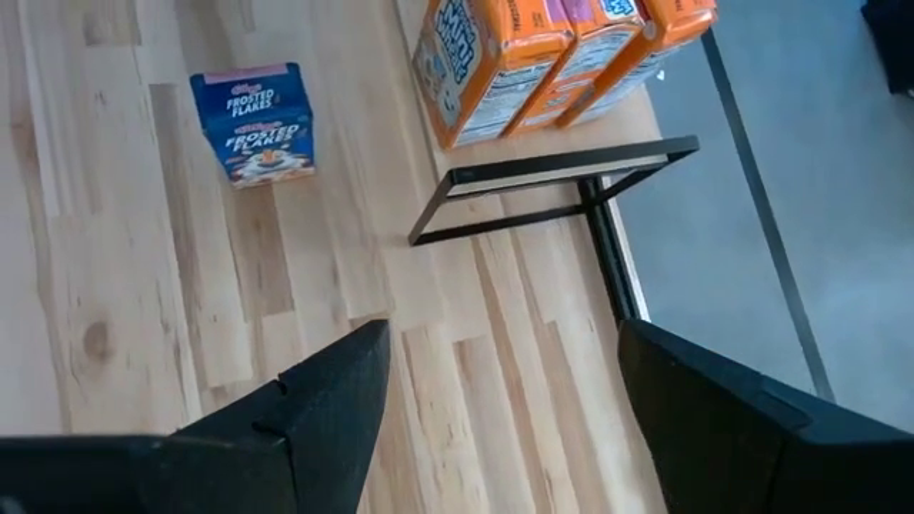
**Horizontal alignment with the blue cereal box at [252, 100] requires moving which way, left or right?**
left

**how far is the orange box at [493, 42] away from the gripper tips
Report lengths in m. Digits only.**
0.169

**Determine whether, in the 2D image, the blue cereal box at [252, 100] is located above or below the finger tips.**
above

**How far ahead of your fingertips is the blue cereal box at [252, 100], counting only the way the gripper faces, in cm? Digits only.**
24.0

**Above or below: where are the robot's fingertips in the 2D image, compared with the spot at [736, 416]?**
above

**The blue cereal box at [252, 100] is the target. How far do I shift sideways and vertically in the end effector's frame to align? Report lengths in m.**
left: 0.159 / up: 0.046

